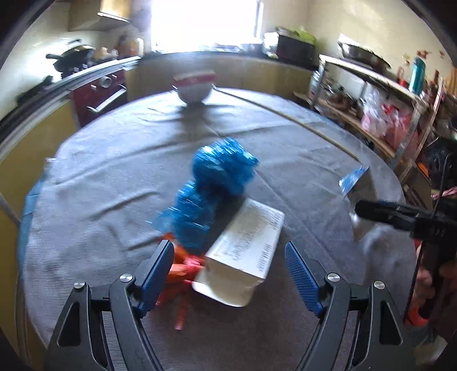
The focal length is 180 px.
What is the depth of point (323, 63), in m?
0.694
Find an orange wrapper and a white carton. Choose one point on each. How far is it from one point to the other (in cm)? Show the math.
Orange wrapper: at (182, 265), depth ≈ 13.6 cm
White carton: at (245, 243), depth ≈ 14.1 cm
Difference across the image ≈ 5.6 cm
Depth difference = 14.1 - 13.6 = 0.5 cm
Distance = √(difference across the image² + depth difference²) = √(5.6² + 0.5²) = 5.6 cm
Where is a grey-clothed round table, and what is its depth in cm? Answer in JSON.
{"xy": [94, 182], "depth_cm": 21.9}
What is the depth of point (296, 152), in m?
0.316
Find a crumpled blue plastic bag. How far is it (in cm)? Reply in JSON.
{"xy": [216, 182], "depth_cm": 18.5}
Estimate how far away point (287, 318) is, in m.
0.126
